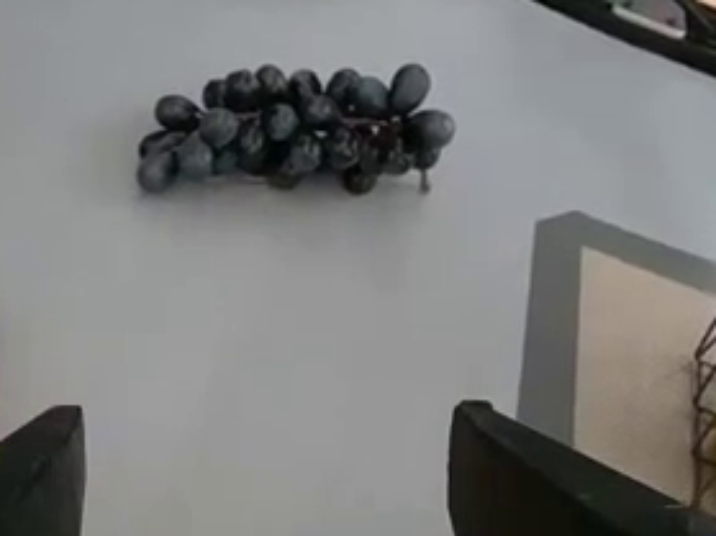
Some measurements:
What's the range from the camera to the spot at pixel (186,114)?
14.9 inches
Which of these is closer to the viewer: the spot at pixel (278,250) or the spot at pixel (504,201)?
the spot at pixel (278,250)
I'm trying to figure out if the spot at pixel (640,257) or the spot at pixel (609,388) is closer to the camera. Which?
the spot at pixel (609,388)
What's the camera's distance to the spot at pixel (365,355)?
14.0 inches
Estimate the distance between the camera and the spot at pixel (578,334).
16.0 inches
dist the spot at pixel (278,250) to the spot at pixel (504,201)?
5.3 inches
